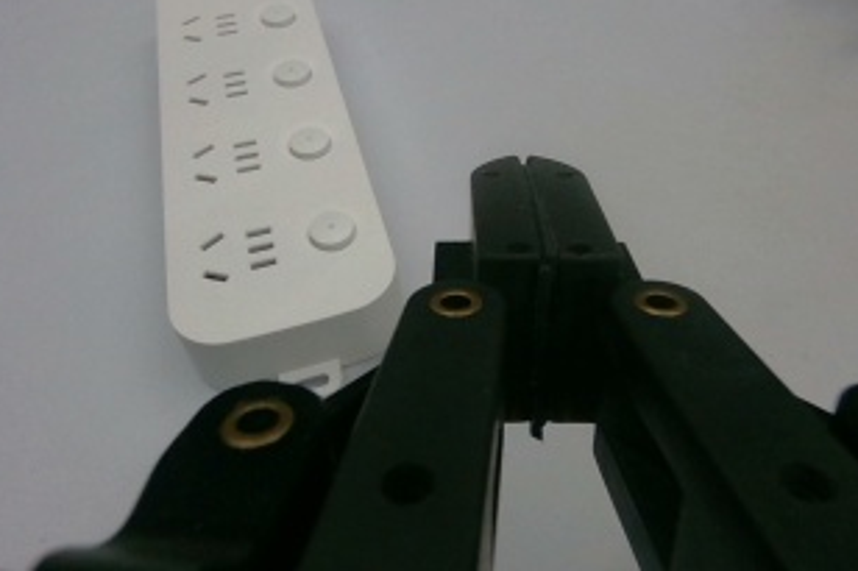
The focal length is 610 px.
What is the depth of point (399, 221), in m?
0.242
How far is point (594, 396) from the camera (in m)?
0.086
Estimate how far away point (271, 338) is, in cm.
17.3
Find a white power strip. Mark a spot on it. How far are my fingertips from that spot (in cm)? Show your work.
Where the fingertips would meet: at (508, 210), depth ~ 10.8 cm
White power strip: at (266, 154), depth ~ 21.4 cm
Ahead = object depth - fingertip depth = 21.4 - 10.8 = 10.6 cm
Right of the fingertips ~ -8.1 cm
Down from the fingertips ~ -2.5 cm
Straight-line distance = sqrt(ahead**2 + right**2 + down**2) = sqrt(10.6**2 + (-8.1)**2 + (-2.5)**2) = 13.6 cm
